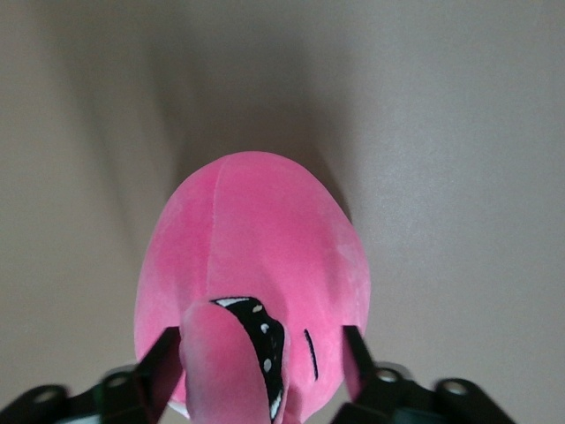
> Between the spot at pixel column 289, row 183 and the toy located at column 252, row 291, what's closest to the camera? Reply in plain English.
Of the spot at pixel column 289, row 183 and the toy located at column 252, row 291, the one in front from the camera's view is the toy located at column 252, row 291.
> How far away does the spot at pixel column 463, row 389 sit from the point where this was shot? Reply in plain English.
The spot at pixel column 463, row 389 appears at a camera distance of 9.9 centimetres.
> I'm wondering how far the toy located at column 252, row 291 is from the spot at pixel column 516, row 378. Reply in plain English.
Measured point to point, the spot at pixel column 516, row 378 and the toy located at column 252, row 291 are 27.4 centimetres apart.
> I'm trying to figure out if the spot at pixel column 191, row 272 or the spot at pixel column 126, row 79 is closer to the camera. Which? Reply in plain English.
When the spot at pixel column 191, row 272 and the spot at pixel column 126, row 79 are compared by distance to the camera, the closer is the spot at pixel column 191, row 272.
